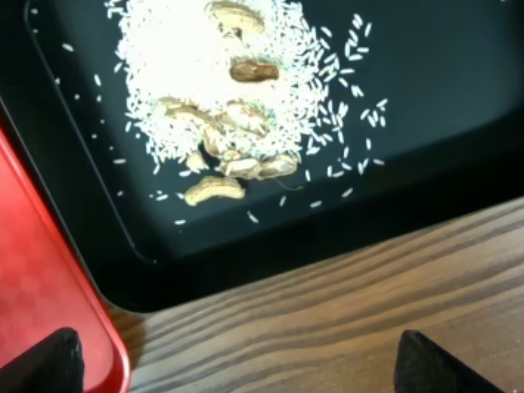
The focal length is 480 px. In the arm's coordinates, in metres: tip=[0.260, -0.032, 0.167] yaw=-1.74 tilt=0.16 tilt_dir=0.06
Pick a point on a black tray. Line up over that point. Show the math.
Black tray: at (502, 74)
Going straight down, the gripper lands at: (250, 154)
Error right in the picture ≈ 0.127 m
Error up in the picture ≈ 0.043 m
Picture right, in the arm's axes = (cos(yaw), sin(yaw)) = (cos(-1.74), sin(-1.74)) = (-0.168, -0.986)
Picture up, in the arm's axes = (-sin(yaw), cos(yaw)) = (0.986, -0.168)
Move = error right × picture right + error up × picture up = 0.127 × (-0.168, -0.986) + 0.043 × (0.986, -0.168) = (0.021, -0.132) m
Goal = tip + move = (0.260, -0.032) + (0.021, -0.132) = (0.281, -0.164) m
Length of the move = √(0.021² + (-0.132)²) = 0.134 m
Lined up to begin with (within 0.02 m)? 0.134 ≥ 0.02, so no
